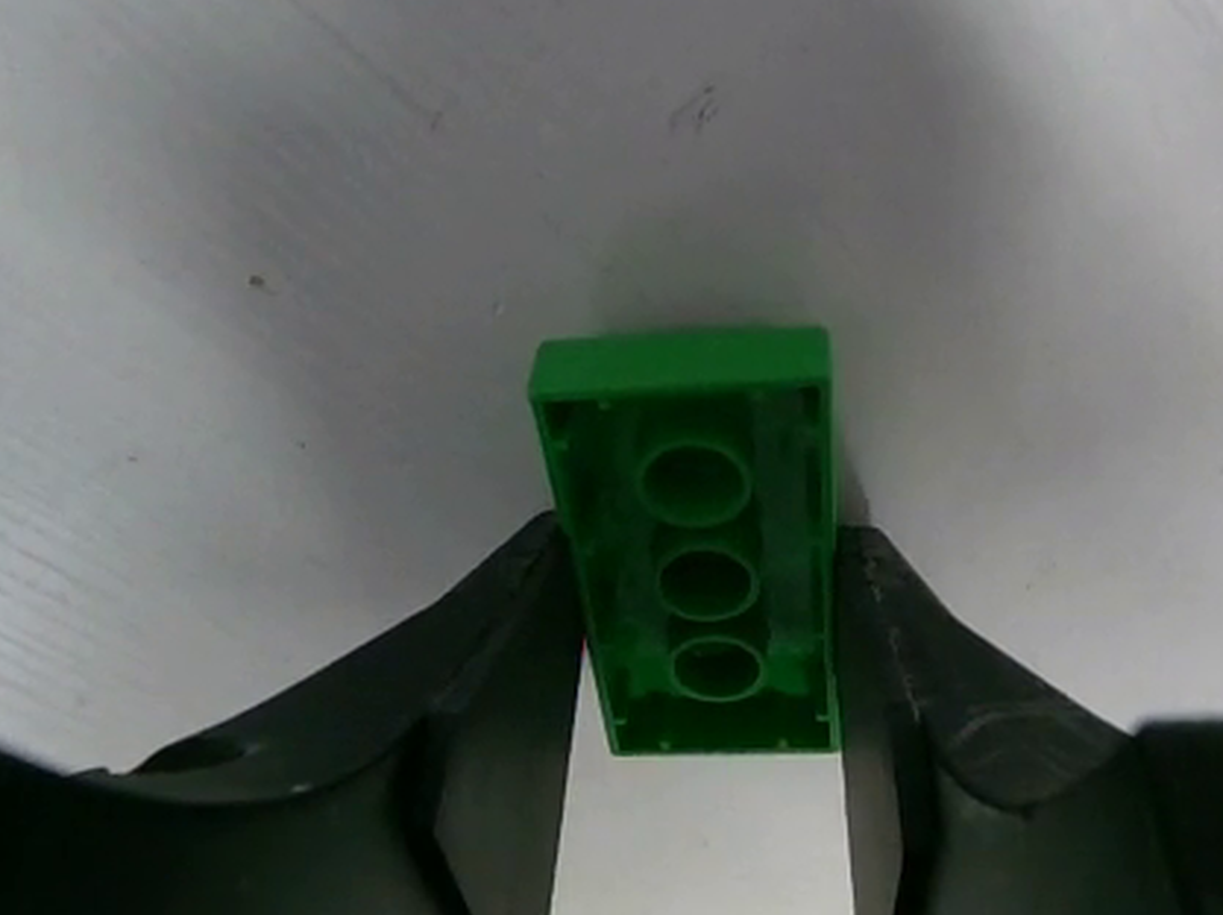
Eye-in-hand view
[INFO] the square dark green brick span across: 0.03 m
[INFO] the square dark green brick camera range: 0.13 m
